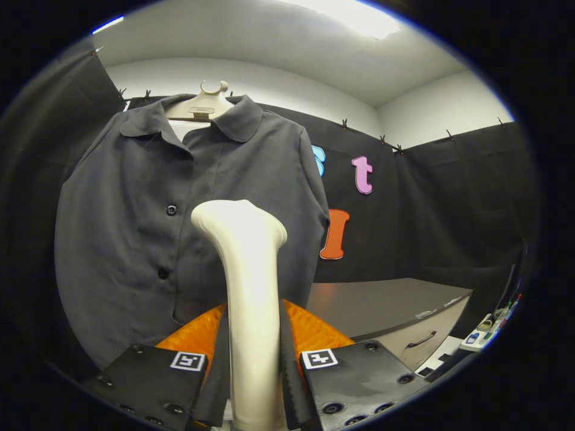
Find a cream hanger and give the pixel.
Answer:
(201,105)

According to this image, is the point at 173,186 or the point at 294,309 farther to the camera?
the point at 173,186

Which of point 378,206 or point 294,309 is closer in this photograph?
point 294,309

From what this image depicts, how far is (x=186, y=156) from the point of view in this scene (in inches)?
10.10

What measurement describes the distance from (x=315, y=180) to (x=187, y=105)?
1.037 ft

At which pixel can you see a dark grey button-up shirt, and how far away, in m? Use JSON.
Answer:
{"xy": [131, 227], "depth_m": 0.214}

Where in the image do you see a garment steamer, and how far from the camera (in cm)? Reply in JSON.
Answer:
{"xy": [248, 287], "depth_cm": 11.3}

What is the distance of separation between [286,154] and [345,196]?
3.141 ft

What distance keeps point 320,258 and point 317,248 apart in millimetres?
897

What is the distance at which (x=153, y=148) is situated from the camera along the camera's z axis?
0.796 feet

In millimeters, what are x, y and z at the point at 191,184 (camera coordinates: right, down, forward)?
(-138, -55, 260)

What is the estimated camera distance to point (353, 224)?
1225mm

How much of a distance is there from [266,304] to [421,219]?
5.043ft

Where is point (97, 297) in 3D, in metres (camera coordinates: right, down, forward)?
(-0.271, 0.138, 0.158)

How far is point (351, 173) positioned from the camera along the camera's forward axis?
1258 mm

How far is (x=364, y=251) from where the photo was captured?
4.085ft

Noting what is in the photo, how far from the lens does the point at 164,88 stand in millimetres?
1340

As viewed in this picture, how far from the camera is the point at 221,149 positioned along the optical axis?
287mm

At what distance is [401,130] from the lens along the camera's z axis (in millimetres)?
2030

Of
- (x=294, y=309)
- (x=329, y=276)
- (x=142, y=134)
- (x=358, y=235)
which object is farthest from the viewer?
(x=358, y=235)

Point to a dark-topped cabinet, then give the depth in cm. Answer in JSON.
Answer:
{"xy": [389, 304], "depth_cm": 36.1}
